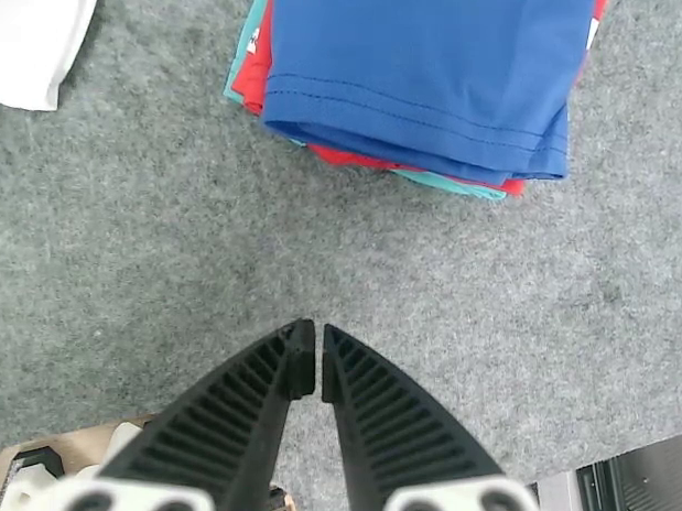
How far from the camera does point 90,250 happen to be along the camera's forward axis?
0.745ft

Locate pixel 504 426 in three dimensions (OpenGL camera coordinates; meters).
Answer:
(0.095, -0.100, -0.289)

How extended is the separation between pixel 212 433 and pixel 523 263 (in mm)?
233

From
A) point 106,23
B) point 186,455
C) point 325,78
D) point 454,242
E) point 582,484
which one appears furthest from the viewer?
point 582,484

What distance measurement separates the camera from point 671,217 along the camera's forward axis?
308 mm

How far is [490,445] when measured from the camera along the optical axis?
28.8cm

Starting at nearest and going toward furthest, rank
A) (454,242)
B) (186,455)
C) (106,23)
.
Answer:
(186,455)
(106,23)
(454,242)

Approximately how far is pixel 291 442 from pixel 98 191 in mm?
154

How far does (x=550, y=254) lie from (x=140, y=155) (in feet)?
0.743

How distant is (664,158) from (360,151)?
0.714 feet

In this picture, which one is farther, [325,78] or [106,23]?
[106,23]

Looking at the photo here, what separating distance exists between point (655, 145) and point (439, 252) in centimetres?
15.5

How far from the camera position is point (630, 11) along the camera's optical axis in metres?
0.289

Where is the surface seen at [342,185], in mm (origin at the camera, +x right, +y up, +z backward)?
(1, 36, -254)

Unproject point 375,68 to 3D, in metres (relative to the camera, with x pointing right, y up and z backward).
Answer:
(0.013, 0.072, -0.191)

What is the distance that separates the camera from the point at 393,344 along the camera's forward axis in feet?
0.879

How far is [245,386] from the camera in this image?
108 millimetres

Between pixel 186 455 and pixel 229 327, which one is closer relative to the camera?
pixel 186 455

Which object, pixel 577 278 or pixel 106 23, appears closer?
pixel 106 23

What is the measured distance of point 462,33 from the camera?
20.1 cm

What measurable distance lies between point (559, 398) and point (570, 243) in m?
0.093

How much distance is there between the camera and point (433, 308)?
0.273m

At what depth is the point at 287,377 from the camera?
0.123m
